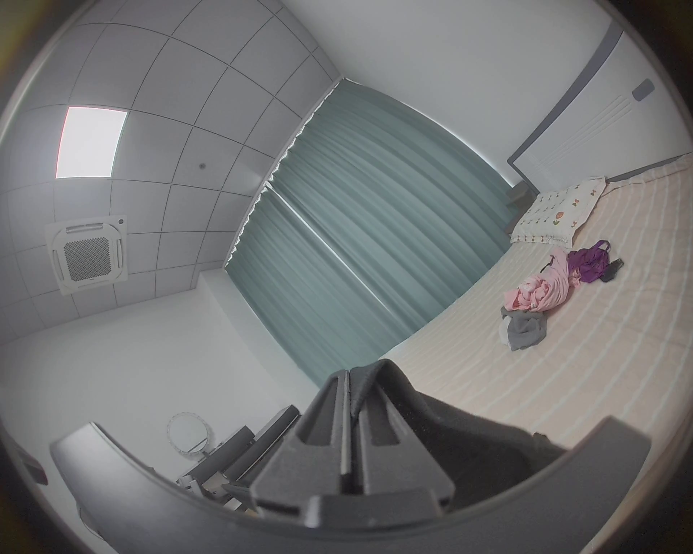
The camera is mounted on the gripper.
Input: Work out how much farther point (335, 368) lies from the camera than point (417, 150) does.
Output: 0.70 m
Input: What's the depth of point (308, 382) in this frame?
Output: 2.45 m
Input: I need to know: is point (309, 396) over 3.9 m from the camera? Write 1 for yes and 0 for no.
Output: 0
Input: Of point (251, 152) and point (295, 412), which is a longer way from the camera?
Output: Point (295, 412)
